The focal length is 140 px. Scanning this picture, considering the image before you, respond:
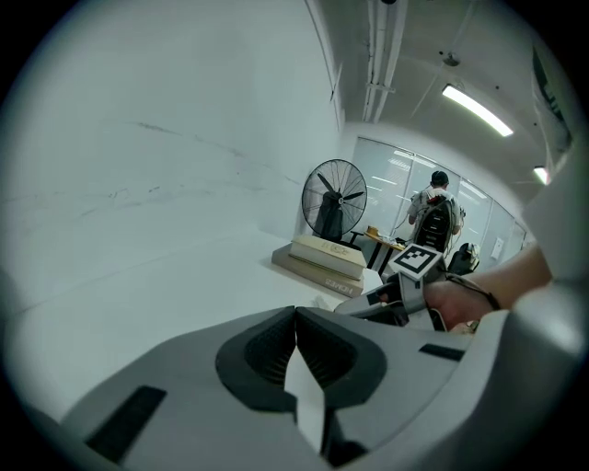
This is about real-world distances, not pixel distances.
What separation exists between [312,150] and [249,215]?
873 mm

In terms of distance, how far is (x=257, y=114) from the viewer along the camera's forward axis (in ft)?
1.359

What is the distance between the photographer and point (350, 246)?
2.147 m

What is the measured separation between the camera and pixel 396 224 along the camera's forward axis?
221.2 cm

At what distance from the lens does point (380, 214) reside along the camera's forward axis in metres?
2.300

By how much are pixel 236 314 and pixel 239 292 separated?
0.059m

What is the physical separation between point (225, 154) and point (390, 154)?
2.855 meters

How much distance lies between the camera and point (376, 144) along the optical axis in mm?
2067

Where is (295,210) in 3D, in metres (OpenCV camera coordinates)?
(0.013, -0.233, 1.193)

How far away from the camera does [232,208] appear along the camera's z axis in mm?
496

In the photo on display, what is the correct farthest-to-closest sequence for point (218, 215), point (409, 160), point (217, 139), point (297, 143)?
point (409, 160)
point (297, 143)
point (218, 215)
point (217, 139)

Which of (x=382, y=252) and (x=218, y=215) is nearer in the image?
(x=218, y=215)

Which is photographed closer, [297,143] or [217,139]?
[217,139]

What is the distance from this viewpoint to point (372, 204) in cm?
232.2

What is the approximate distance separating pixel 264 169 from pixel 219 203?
0.282 m

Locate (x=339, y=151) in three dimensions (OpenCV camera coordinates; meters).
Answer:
(0.839, -1.612, 2.303)

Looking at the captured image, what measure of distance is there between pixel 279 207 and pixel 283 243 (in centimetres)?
33.4

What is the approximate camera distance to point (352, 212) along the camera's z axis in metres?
1.483

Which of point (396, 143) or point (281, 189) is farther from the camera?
point (396, 143)

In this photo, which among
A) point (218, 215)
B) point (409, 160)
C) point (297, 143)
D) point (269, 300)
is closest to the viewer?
point (269, 300)

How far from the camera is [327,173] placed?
1.238 metres

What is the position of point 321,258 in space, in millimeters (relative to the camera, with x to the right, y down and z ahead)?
(77, 60, 388)

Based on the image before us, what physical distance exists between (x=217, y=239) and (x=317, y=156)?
4.141 feet
